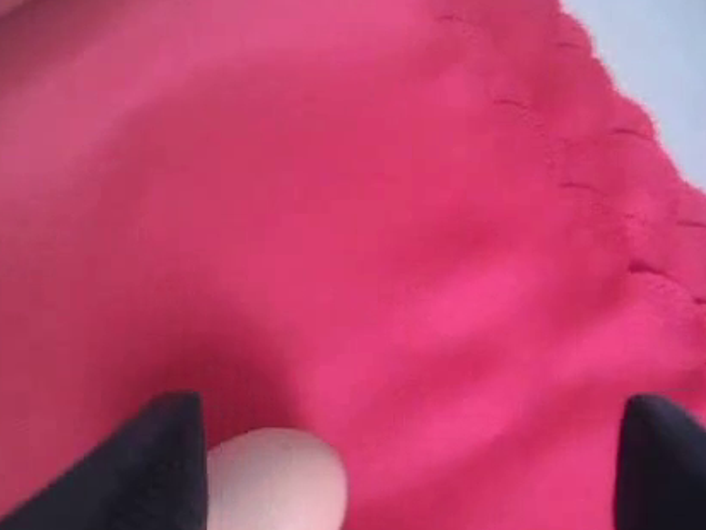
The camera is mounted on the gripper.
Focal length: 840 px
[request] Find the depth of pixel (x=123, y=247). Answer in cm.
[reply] 27.5 cm.
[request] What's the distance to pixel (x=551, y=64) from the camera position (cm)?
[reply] 28.4 cm.
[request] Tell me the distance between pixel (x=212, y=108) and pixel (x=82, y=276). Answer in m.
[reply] 0.069 m.
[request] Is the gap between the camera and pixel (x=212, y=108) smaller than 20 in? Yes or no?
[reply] Yes.
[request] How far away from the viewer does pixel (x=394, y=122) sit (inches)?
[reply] 11.3 in.
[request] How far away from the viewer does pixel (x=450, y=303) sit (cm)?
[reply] 27.1 cm.
